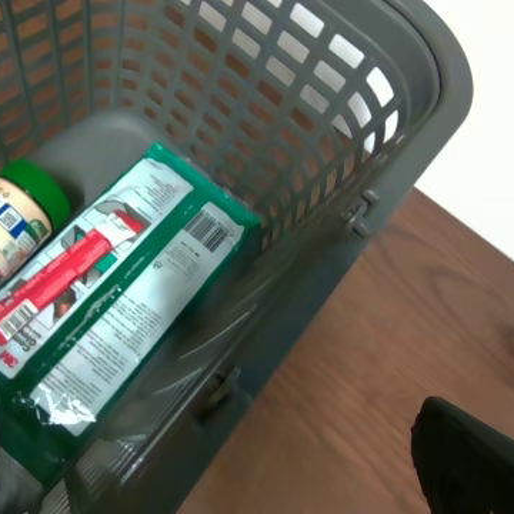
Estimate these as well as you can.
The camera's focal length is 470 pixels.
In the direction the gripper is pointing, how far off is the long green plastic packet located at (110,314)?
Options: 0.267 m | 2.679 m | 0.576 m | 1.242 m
0.267 m
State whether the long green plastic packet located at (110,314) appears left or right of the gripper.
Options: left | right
left
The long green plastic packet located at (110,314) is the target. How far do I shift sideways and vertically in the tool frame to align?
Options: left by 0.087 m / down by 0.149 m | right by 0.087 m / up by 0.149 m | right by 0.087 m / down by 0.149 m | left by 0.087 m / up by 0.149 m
left by 0.087 m / down by 0.149 m
